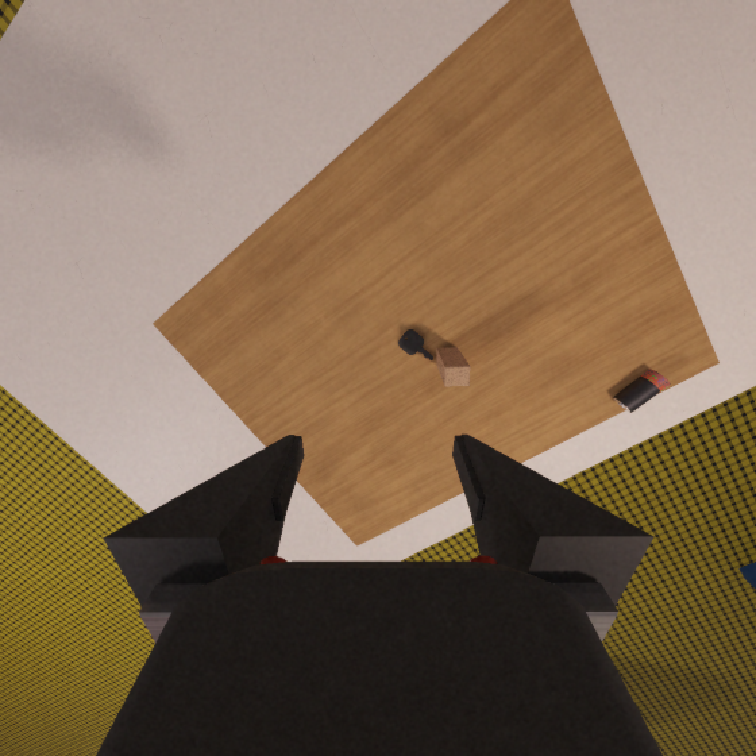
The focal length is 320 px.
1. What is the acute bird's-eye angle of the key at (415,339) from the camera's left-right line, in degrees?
around 39 deg
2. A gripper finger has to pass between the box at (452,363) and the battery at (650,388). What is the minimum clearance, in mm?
around 195 mm
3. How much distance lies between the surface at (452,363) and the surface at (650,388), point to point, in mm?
around 242 mm
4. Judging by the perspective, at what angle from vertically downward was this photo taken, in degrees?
around 20 deg
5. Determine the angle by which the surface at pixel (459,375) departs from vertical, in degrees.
around 90 deg
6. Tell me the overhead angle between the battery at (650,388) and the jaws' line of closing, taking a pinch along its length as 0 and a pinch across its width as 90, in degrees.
around 48 deg
